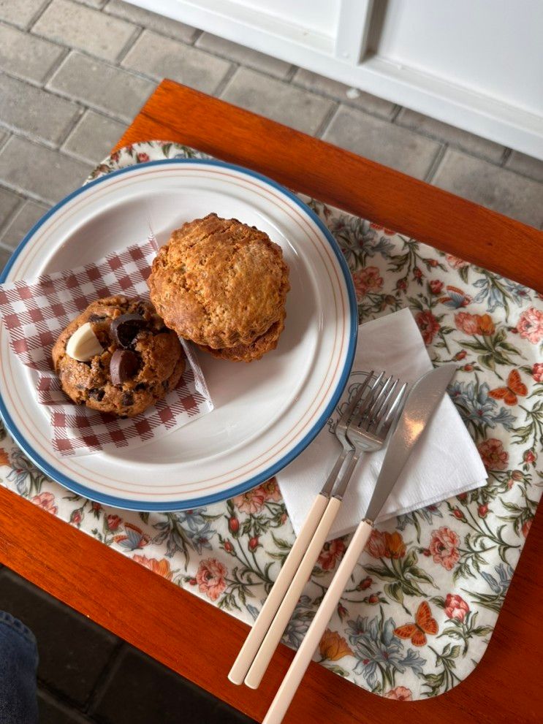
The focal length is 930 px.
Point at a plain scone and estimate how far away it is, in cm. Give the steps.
Position in the image: (222, 286)
Edge pixels: (174, 231), (273, 348)
Size in the image = √((273 − 174)² + (348 − 231)²) = 153 px
Real size ≈ 8.9 cm
Distance from the camera = focal length × real size / size in the image = 930 × 8.9 / 153 = 54.1 cm
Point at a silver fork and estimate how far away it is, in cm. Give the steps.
Position in the image: (332, 500)
Edge pixels: (248, 684), (382, 373)
Size in the image = √((382 − 248)² + (684 − 373)²) = 339 px
Real size ≈ 19.4 cm
Distance from the camera = focal length × real size / size in the image = 930 × 19.4 / 339 = 53.2 cm
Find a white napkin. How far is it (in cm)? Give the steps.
Position in the image: (428, 458)
Edge pixels: (343, 535), (422, 337)
Size in the image = √((422 − 343)² + (535 − 337)²) = 213 px
Real size ≈ 12.7 cm
Distance from the camera = focal length × real size / size in the image = 930 × 12.7 / 213 = 55.5 cm
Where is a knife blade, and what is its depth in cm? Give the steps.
Position in the image: (409, 432)
Edge pixels: (367, 519), (444, 364)
Size in the image = √((444 − 367)² + (519 − 364)²) = 173 px
Real size ≈ 10.4 cm
Distance from the camera = focal length × real size / size in the image = 930 × 10.4 / 173 = 55.9 cm
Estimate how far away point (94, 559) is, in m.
0.560
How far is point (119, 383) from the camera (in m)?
0.540
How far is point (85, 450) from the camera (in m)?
0.548
